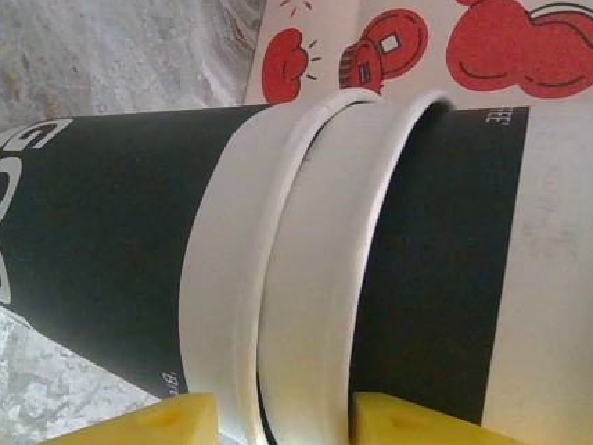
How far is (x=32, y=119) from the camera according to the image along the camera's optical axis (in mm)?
171

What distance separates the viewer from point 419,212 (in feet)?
0.285

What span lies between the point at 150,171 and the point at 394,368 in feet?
0.203

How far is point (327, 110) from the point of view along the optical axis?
102mm

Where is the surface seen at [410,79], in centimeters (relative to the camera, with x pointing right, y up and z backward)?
(4.9, 6.2, -23.7)

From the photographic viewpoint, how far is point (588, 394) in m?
0.072

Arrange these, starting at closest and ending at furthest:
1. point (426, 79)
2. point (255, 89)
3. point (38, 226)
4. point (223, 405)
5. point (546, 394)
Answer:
point (546, 394) → point (223, 405) → point (38, 226) → point (426, 79) → point (255, 89)

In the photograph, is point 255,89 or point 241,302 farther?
point 255,89

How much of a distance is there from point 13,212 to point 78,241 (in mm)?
28

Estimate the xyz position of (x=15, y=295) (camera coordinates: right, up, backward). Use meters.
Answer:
(-0.072, -0.019, -0.136)

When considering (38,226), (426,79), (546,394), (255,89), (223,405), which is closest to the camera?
(546,394)

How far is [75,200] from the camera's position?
0.119m

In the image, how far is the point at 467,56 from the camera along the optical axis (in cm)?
22.7

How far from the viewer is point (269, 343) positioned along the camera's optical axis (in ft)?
0.292

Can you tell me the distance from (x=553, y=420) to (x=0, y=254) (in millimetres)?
127

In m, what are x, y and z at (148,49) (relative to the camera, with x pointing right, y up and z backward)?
(-0.059, 0.069, -0.214)

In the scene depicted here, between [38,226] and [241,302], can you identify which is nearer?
[241,302]

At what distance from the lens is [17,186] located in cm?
13.3

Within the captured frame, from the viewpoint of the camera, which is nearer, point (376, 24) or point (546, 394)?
point (546, 394)

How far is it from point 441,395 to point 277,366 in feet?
0.084

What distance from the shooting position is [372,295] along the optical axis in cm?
8.6

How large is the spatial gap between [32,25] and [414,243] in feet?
0.482
